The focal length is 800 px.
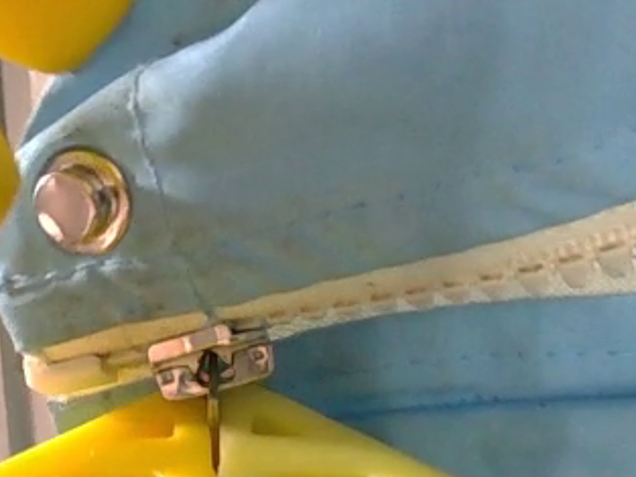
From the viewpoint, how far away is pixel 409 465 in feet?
0.251

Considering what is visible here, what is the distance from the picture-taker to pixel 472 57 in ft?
0.296

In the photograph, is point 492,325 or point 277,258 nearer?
point 277,258

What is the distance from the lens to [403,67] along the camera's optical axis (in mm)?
88

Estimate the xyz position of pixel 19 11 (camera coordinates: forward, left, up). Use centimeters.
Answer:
(8.3, 3.3, 2.5)

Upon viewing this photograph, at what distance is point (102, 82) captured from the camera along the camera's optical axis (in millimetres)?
86

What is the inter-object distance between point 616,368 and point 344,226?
4.6 centimetres

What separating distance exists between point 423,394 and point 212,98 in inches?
2.08

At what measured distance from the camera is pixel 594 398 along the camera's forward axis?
0.374 feet

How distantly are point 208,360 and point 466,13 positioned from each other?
0.157 ft

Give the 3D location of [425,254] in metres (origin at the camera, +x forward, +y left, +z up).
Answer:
(0.092, -0.012, -0.002)

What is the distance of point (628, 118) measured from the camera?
0.307 ft

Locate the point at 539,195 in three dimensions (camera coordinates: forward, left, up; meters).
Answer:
(0.093, -0.024, 0.005)

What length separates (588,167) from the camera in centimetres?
9.3

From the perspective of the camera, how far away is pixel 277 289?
0.291 feet

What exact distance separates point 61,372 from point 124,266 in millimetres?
15

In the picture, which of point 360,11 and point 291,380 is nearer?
point 360,11

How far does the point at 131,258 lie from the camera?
3.30 inches

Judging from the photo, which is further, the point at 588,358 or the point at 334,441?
the point at 588,358

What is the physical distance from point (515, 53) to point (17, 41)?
0.056 meters
